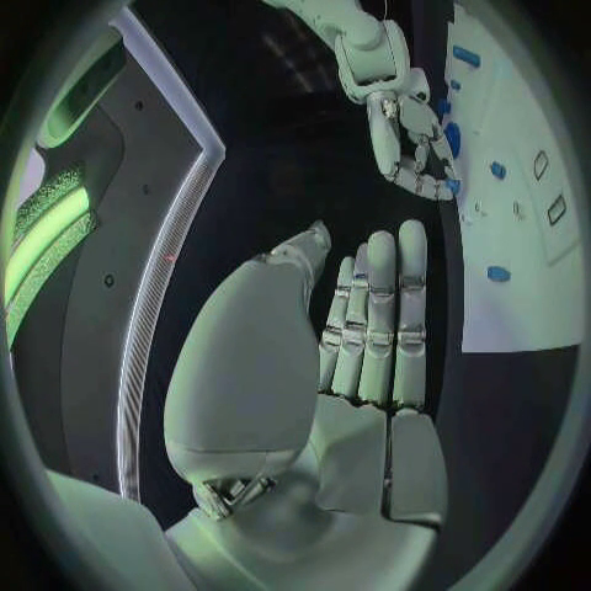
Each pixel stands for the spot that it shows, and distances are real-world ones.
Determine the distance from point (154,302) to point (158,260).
approximately 27.8 cm
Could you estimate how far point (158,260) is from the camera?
approximately 107.6 cm
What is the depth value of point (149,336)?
approximately 99.2 cm
